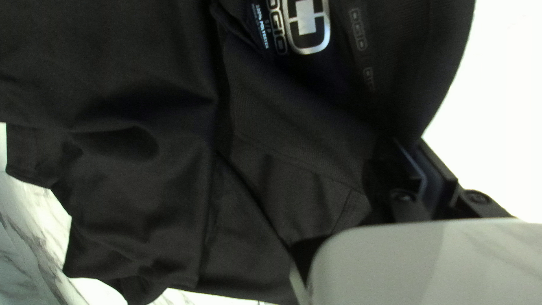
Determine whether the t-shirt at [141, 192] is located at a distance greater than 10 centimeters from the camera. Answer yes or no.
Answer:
yes
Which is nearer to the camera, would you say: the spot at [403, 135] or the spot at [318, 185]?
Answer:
the spot at [403, 135]
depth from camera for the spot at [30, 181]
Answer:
~27.9 centimeters
